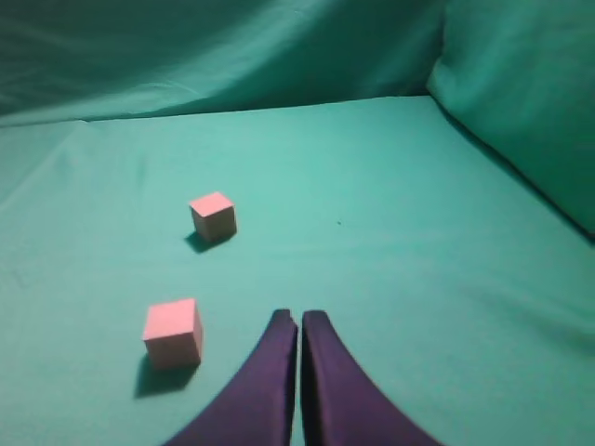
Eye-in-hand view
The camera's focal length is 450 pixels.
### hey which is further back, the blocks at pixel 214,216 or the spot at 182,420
the blocks at pixel 214,216

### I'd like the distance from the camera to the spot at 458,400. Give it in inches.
around 10.3 inches

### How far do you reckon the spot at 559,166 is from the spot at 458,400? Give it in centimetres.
around 24.4 centimetres

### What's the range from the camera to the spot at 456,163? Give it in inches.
around 19.5 inches

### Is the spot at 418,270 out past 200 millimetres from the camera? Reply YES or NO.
YES

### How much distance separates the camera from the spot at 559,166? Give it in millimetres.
around 402 millimetres

